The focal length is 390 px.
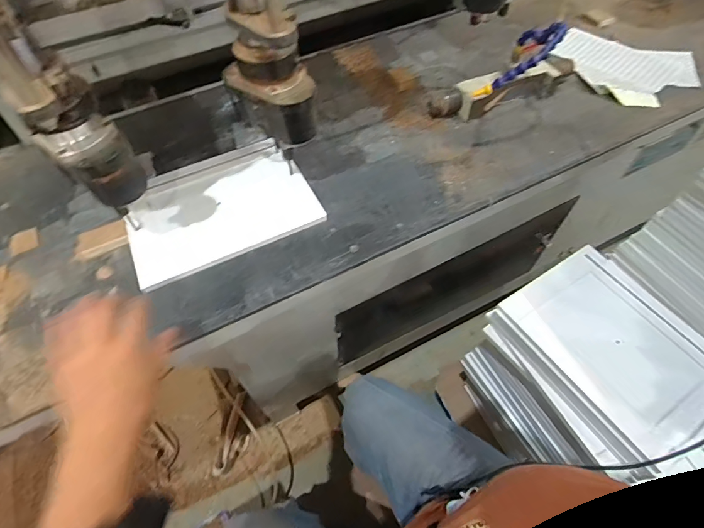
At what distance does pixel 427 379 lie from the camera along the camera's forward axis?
1248 mm

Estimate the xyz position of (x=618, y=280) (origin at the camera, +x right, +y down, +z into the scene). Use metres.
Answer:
(0.445, 0.027, 0.673)

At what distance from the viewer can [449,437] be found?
62.3cm

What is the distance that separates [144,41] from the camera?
695 mm

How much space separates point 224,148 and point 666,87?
86.6 cm

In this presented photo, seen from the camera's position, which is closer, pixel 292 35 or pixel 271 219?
pixel 292 35

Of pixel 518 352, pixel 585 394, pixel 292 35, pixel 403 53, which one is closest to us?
pixel 292 35

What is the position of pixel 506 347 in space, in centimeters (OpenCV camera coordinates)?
(25.6, 13.8, 66.4)

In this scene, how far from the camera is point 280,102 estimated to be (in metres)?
0.525

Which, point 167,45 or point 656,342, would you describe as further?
point 167,45

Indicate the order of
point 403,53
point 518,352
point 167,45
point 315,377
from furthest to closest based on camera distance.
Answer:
point 315,377 > point 403,53 > point 167,45 > point 518,352

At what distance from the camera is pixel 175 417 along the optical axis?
46.73 inches

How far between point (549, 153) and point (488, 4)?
268 mm

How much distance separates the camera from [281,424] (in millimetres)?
1169

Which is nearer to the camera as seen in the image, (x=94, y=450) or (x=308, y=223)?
(x=94, y=450)

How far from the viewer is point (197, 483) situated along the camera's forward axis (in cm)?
108.5

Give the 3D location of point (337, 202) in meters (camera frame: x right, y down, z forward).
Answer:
(-0.025, -0.099, 0.633)

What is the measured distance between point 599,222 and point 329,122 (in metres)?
0.880

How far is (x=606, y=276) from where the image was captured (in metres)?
0.675

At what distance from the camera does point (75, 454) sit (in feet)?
1.016

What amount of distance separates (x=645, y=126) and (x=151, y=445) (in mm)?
1409

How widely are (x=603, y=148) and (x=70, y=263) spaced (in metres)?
0.893

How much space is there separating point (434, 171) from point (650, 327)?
416mm
